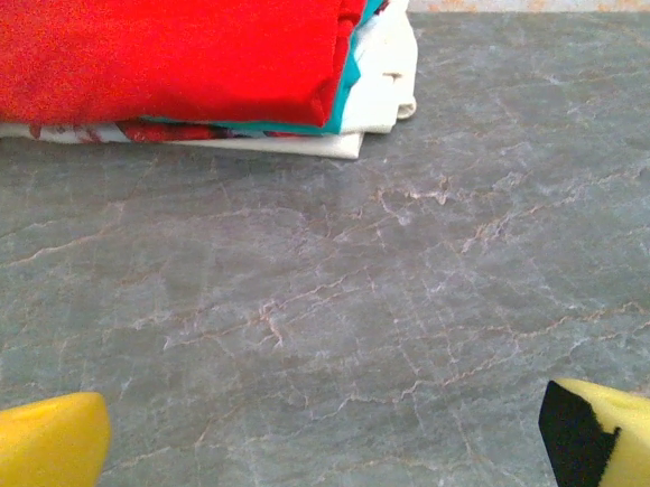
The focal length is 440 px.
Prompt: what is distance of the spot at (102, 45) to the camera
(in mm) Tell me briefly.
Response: Measured from the camera, the spot at (102, 45) is 240 mm away.

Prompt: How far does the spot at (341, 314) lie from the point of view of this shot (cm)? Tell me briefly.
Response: Looking through the camera, the spot at (341, 314) is about 19.1 cm away.

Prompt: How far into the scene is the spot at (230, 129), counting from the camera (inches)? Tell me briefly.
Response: Measured from the camera, the spot at (230, 129) is 9.8 in away.

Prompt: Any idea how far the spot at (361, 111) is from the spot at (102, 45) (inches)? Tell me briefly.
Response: The straight-line distance between the spot at (361, 111) and the spot at (102, 45) is 5.9 in.

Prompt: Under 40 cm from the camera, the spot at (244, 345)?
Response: Yes.

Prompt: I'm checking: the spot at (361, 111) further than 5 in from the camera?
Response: Yes.

